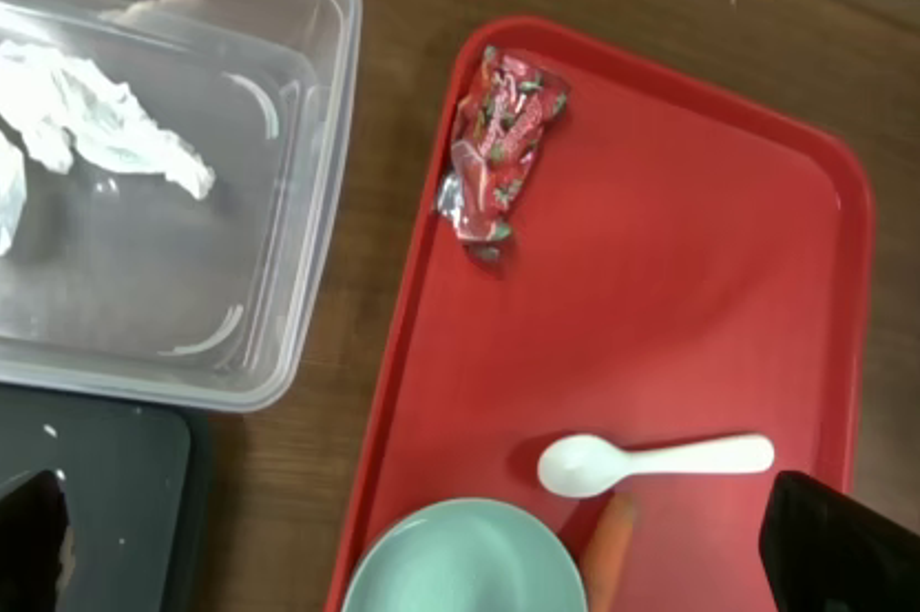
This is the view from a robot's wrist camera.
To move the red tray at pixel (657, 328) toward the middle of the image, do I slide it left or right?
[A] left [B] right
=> A
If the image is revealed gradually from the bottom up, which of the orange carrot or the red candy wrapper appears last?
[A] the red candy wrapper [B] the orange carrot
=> A
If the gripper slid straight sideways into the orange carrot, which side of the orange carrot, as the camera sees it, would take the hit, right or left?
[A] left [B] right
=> A
